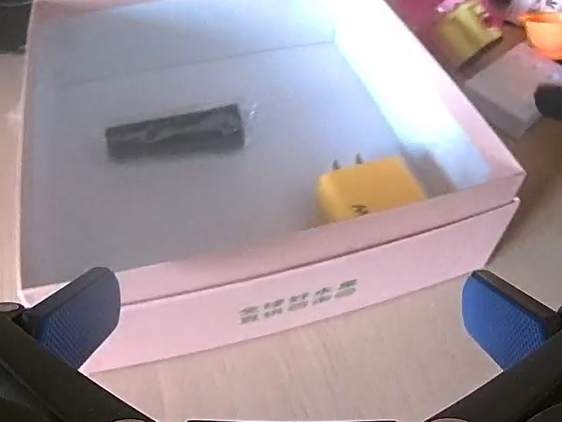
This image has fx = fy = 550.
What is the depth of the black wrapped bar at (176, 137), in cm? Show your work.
True span ≈ 7.7 cm
Endpoints: (106, 151), (244, 125)
Span in pixels = √((244 − 106)² + (151 − 125)²) = 140 px
Distance from the camera = focal length × true span / span in pixels = 550 × 7.7 / 140 = 30.2 cm
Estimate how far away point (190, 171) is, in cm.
28.7
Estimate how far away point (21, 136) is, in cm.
20.8
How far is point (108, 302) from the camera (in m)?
0.122
